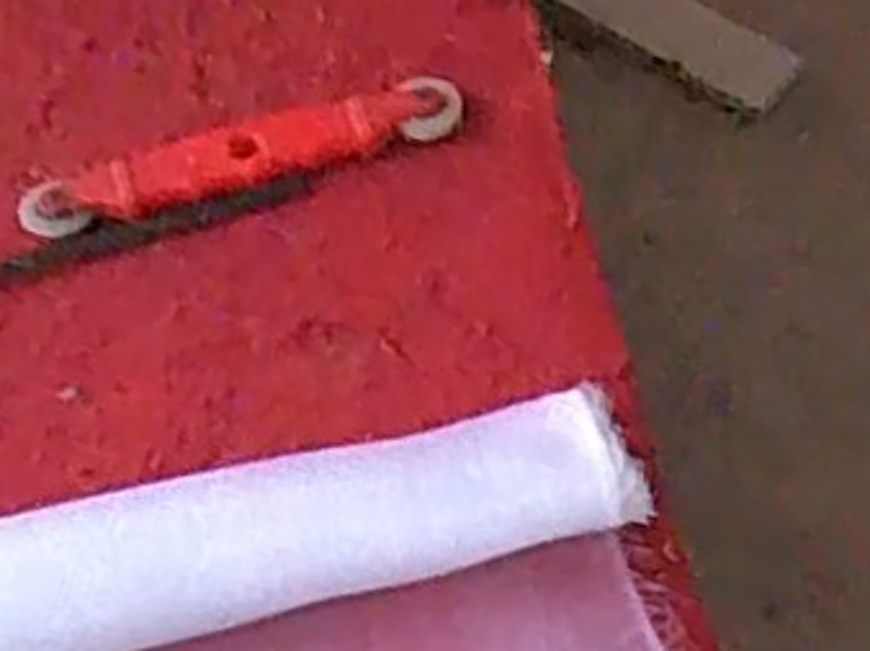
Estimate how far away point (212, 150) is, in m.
0.680
